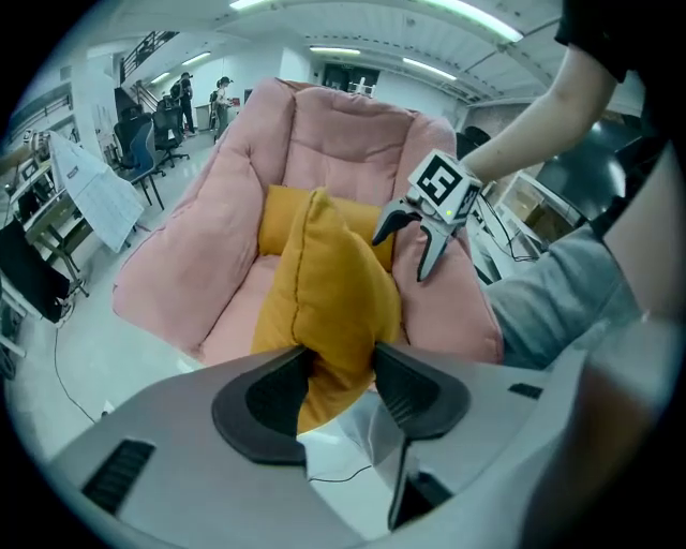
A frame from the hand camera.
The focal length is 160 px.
* **held cushion visible:** Yep.
* **the spot at pixel x=293, y=382 depth estimate:** 9 centimetres.
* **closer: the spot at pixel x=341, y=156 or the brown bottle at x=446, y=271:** No brown bottle in view.
